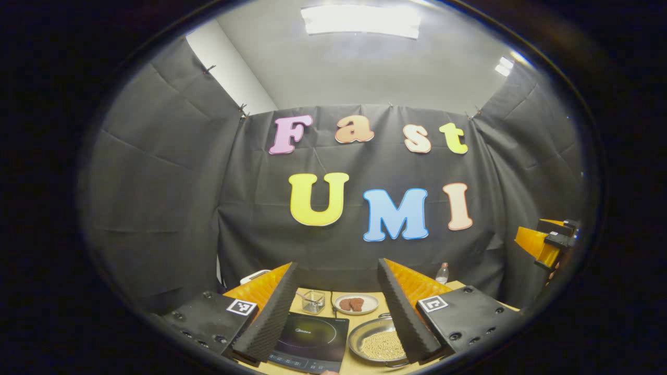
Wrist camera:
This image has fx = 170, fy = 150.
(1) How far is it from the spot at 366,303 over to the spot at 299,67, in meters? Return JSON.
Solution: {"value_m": 3.410}
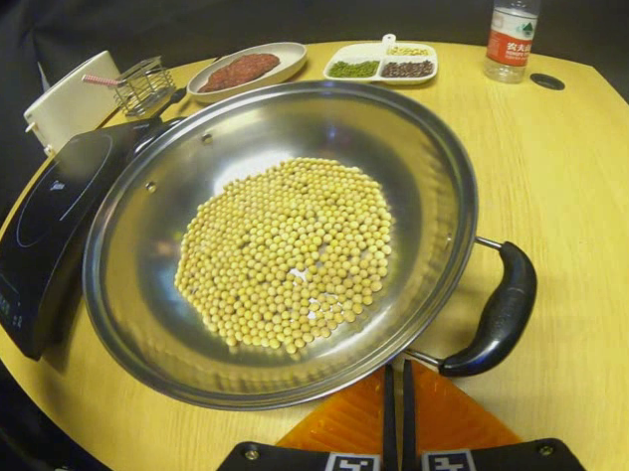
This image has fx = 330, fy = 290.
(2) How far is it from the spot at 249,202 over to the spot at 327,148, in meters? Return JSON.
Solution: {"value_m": 0.079}
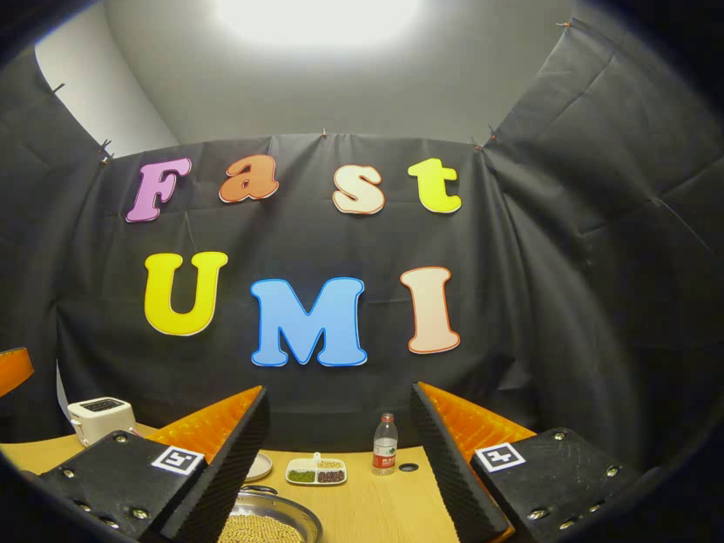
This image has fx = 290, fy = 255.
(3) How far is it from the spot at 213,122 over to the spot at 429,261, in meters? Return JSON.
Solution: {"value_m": 2.959}
